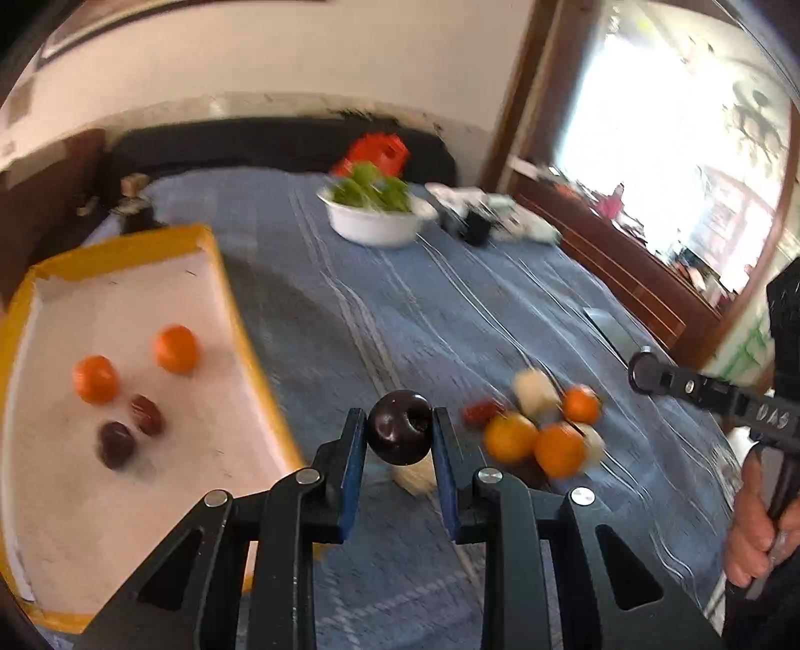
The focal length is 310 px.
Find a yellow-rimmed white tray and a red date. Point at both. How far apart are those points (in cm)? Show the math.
Yellow-rimmed white tray: at (230, 311), depth ≈ 18.0 cm
Red date: at (477, 412), depth ≈ 20.0 cm
Gap in the image plane ≈ 17.7 cm
Depth gap = 20.0 - 18.0 = 2.0 cm
Straight-line distance = √(gap in the image plane² + depth gap²) = √(17.7² + 2.0²) = 17.8 cm
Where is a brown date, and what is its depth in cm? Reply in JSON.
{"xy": [148, 413], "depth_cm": 13.0}
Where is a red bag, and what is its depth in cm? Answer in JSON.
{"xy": [379, 149], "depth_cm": 96.2}
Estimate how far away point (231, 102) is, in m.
1.03
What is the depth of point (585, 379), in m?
0.27
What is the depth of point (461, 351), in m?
0.27
